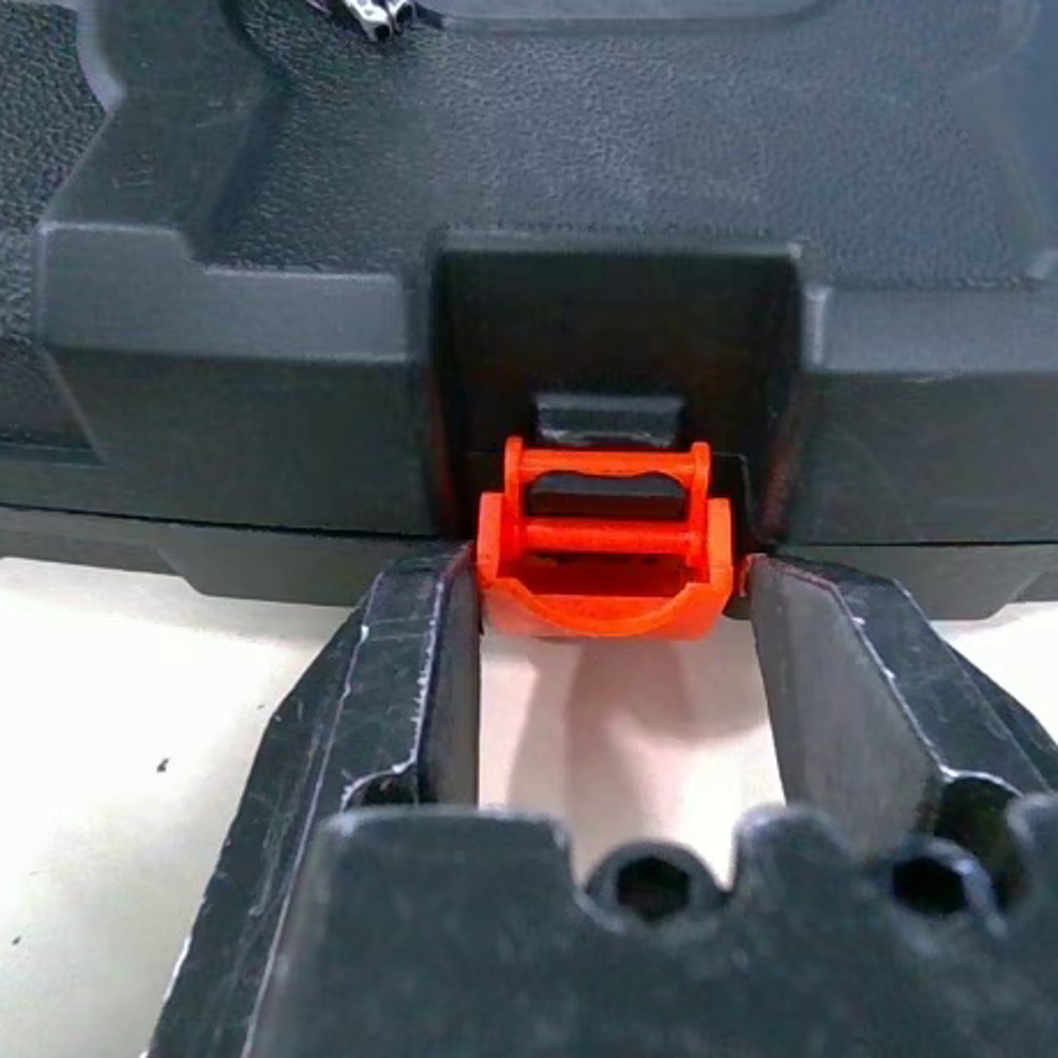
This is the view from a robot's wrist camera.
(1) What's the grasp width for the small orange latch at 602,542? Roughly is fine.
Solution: That'd be about 0.03m.
